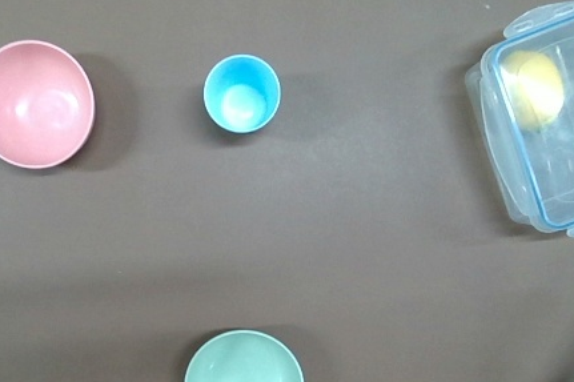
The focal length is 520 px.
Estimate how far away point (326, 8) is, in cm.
57.1
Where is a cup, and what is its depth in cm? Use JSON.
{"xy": [244, 93], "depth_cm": 58.5}
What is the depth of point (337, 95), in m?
0.582
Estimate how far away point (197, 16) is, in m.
0.578
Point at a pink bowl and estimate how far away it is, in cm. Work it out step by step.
Location: (33, 104)
Edges: (33, 40), (33, 168)
Size in pixels = 168 - 40 = 128 px
Physical size ≈ 13.8 cm
Distance = focal length × physical size / size in pixels = 520 × 13.8 / 128 = 56.1 cm
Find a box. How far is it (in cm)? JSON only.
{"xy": [573, 123], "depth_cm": 54.3}
